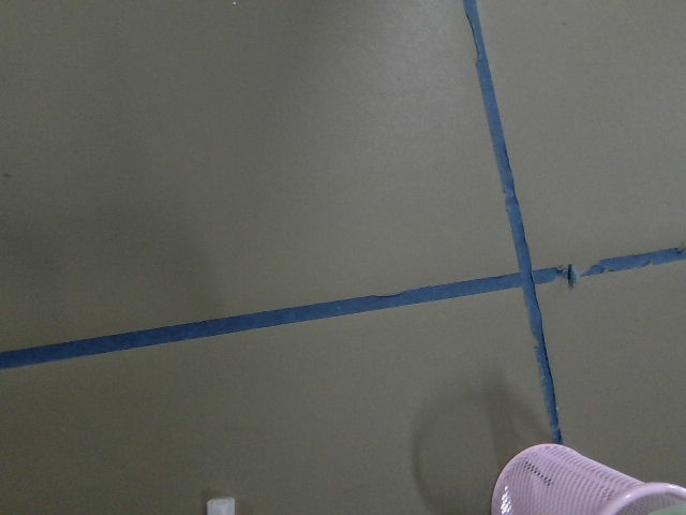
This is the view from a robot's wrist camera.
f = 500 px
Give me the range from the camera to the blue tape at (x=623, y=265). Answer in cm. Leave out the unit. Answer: 36.4
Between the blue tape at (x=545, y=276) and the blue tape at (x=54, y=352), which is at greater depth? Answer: blue tape at (x=545, y=276)
